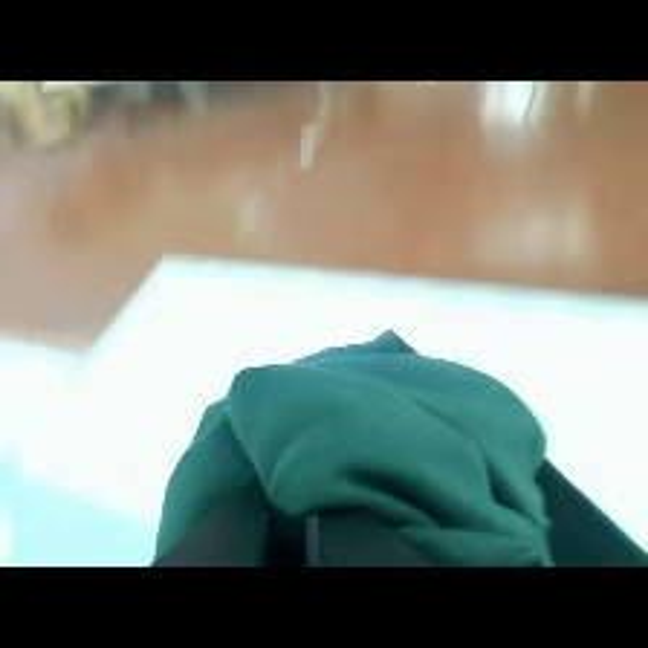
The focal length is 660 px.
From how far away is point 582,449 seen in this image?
21.34 inches

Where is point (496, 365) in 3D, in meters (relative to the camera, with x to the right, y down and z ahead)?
(0.200, 0.006, 0.616)

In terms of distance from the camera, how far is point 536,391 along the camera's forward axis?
0.585 meters

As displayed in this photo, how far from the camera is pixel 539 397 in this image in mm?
580

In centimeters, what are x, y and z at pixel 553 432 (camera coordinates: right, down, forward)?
(22.8, 6.1, 55.5)

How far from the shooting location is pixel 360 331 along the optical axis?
694 mm

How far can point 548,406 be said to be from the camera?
57.3 centimetres

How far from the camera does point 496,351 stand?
0.636m

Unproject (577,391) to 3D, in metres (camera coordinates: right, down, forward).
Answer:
(0.257, 0.028, 0.577)

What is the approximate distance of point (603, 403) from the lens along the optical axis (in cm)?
56.1

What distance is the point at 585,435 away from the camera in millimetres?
550

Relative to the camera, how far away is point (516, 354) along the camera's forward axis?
2.054 ft
